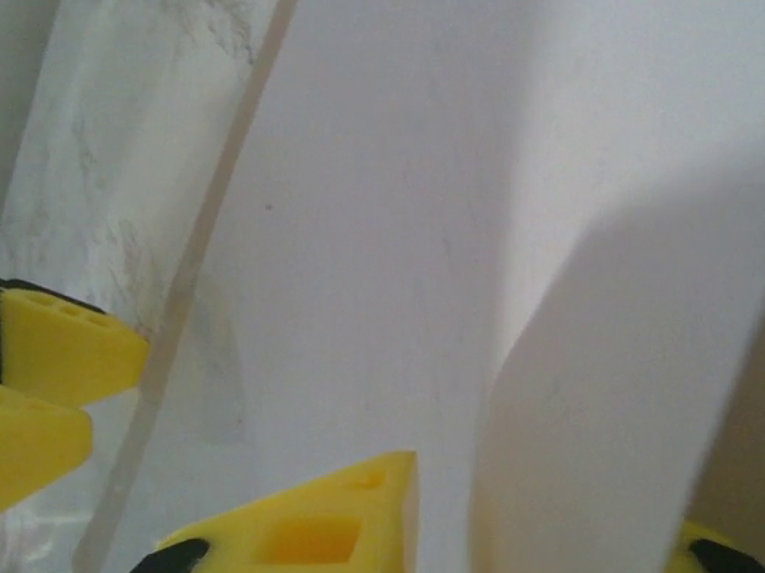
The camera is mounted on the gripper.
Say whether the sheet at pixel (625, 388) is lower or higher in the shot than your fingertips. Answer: higher
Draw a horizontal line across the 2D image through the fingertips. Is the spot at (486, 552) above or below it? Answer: below
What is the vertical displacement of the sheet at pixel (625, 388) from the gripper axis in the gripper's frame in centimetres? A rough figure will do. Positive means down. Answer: -1
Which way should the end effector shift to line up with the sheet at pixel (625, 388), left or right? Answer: right
